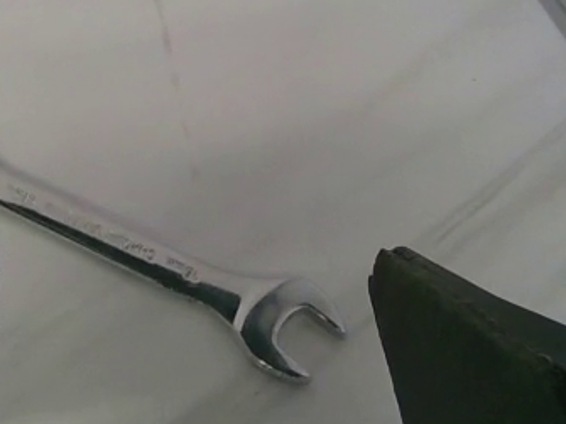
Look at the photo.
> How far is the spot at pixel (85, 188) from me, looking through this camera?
Around 23.3 centimeters
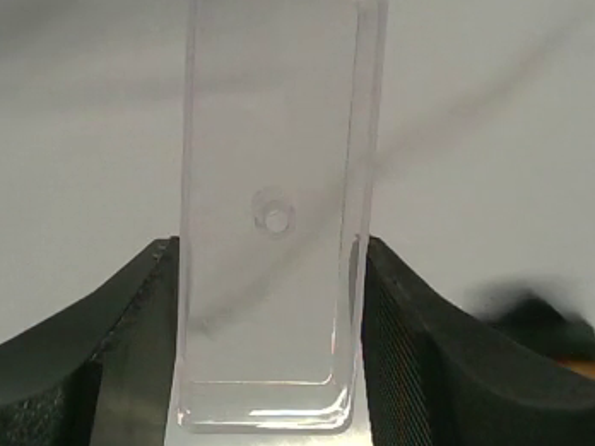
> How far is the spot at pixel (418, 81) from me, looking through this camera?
Around 25.6 centimeters
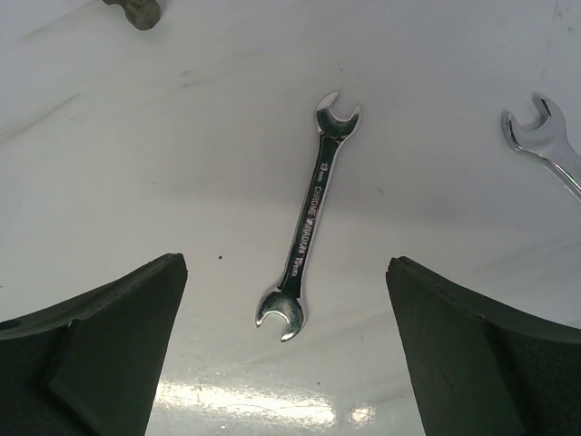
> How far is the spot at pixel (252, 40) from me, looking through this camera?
Around 22.5 centimeters
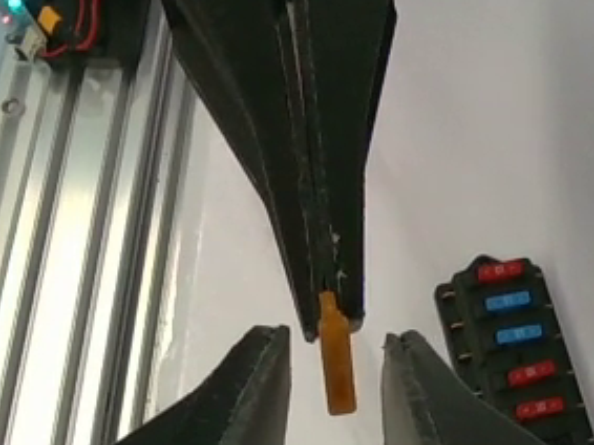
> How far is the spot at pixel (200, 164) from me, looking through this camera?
Around 44.2 centimeters
